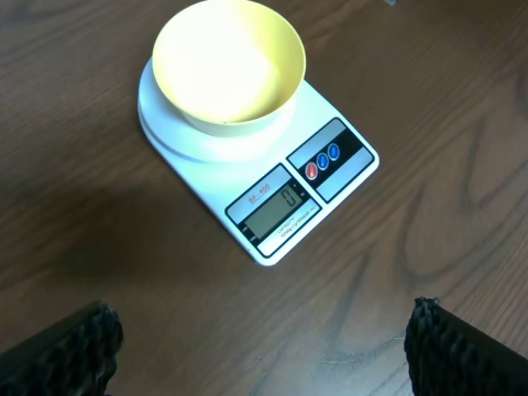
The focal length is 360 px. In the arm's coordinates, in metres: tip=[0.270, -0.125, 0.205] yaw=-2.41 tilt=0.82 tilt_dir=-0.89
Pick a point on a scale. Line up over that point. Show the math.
Scale: at (344, 125)
Where the gripper would land: (250, 330)
Gap right in the picture ≈ 0.084 m
Gap up in the picture ≈ 0.184 m
Picture right, in the arm's axes = (cos(yaw), sin(yaw)) = (cos(-2.41), sin(-2.41)) = (-0.744, -0.668)
Picture up, in the arm's axes = (-sin(yaw), cos(yaw)) = (0.668, -0.744)
Move = gap right * picture right + gap up * picture up = 0.084 * (-0.744, -0.668) + 0.184 * (0.668, -0.744) = (0.060, -0.193) m
Goal = tip + move = (0.270, -0.125) + (0.060, -0.193) = (0.330, -0.318) m
Length of the move = sqrt(0.060^2 + (-0.193)^2) = 0.202 m
Lined up to begin with (within 0.02 m)? 0.202 >= 0.02, so no
